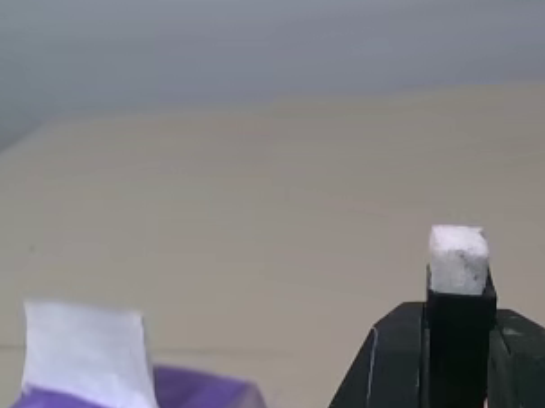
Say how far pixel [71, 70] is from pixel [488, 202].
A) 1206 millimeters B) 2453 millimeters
A

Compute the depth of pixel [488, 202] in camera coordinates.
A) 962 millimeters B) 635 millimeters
B

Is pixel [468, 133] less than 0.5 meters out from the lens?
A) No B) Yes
A

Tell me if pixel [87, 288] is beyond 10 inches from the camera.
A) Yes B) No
A

